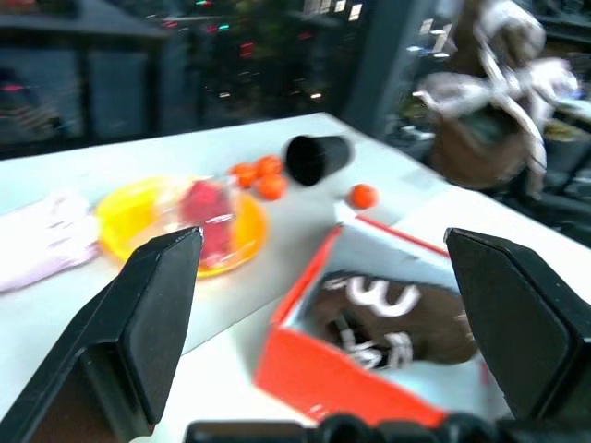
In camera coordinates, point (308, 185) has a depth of 23.6 inches.
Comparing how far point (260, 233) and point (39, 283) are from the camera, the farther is point (260, 233).
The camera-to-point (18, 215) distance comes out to 13.0 inches.
